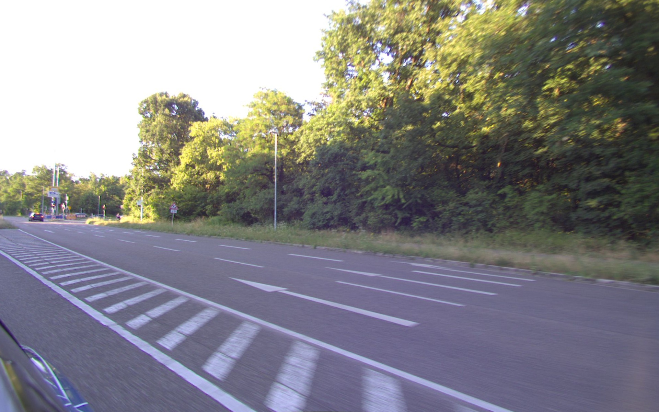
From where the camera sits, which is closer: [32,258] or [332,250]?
[32,258]

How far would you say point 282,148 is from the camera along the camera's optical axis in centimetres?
3751

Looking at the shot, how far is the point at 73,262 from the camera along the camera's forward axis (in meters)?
10.2

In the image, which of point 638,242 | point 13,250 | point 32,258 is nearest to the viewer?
point 32,258

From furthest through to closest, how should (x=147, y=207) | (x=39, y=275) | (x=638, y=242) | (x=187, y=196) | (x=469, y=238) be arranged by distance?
(x=147, y=207) > (x=187, y=196) > (x=469, y=238) > (x=638, y=242) > (x=39, y=275)

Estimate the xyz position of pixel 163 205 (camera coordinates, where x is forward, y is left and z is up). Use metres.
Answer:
(47.42, 22.21, -0.11)

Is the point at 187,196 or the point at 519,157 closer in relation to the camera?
the point at 519,157

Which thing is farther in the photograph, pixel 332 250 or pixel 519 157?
pixel 519 157

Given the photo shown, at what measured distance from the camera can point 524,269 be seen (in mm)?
10995

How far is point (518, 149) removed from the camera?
833 inches

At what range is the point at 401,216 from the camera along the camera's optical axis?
20.6m

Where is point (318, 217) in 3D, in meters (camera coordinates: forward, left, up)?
(25.96, 0.47, -0.93)

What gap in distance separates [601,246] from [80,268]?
718 inches

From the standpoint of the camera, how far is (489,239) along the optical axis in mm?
17406

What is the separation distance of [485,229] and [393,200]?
544 centimetres

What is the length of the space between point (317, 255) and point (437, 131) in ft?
35.3

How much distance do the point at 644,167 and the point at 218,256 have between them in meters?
16.9

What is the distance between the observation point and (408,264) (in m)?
12.5

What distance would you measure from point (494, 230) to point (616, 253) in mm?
5193

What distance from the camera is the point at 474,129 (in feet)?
58.2

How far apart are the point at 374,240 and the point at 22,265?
1371cm

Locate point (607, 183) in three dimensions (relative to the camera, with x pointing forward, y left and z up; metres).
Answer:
(14.41, -11.91, 0.86)

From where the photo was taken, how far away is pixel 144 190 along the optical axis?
176 ft
